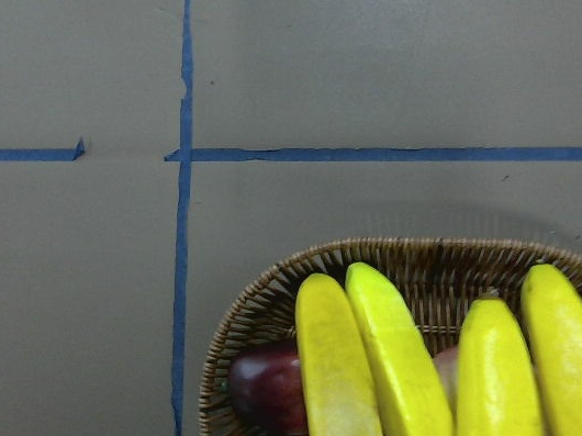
Input: Give me the direct distance from the point at 465,218 to the point at 372,298. Give it in m. Just the number.
Output: 0.114
Input: Distance from the point at 538,103 to the point at 310,398 in m? Just the number.
Output: 0.245
Input: From the camera's viewpoint, is the point at 465,218 closer in than the point at 310,398? Reply YES or NO.
Output: NO
Input: So how far away from us is the point at 179,331 in this picture in m? Just the number.
Output: 0.365
Input: What's the front-to-back distance from the point at 372,298 to the point at 202,347, relative to the camera in m? Just the number.
Output: 0.101
Input: Quick check: how far is the point at 202,347 from the point at 179,331 in m? Just the number.
Output: 0.021
Input: Report the depth value at the point at 538,103. Give it in m. Just the number.
Output: 0.335
Input: i need the depth for the point at 455,146
Give it in m. Just the number.
Output: 0.342
